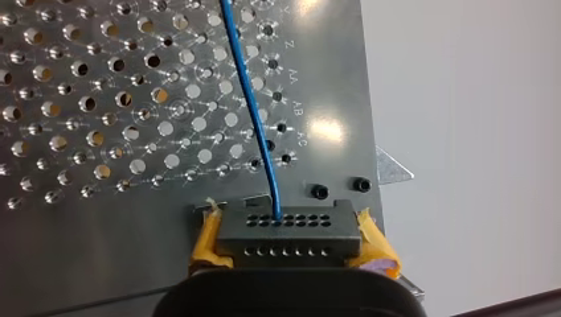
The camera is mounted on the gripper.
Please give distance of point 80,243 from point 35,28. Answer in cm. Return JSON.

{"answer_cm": 12.4}

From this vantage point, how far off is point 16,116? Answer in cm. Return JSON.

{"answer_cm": 22.3}

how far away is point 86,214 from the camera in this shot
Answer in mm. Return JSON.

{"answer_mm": 237}

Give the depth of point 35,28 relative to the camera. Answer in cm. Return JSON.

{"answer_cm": 22.0}

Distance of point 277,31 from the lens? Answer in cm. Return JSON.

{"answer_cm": 24.5}

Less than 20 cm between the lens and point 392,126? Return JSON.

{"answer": false}

